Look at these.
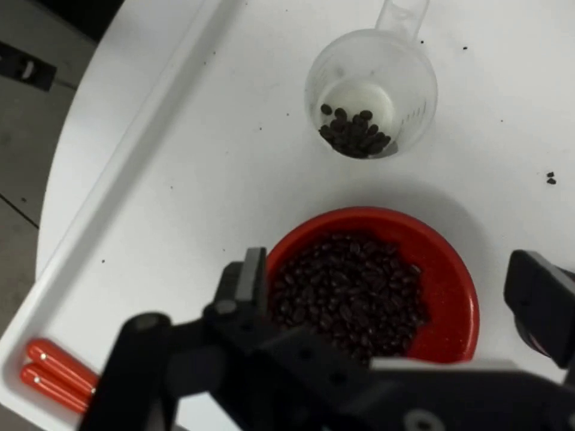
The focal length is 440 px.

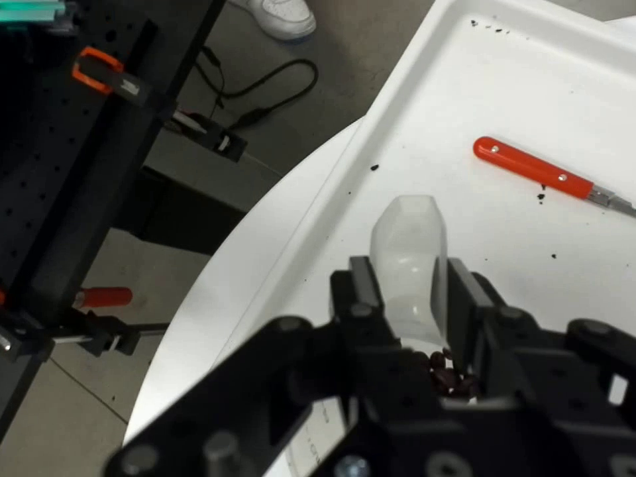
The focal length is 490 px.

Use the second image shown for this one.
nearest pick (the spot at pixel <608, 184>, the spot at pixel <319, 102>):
the spot at pixel <608, 184>
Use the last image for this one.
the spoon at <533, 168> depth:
354 mm
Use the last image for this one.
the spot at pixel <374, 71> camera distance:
1208 mm
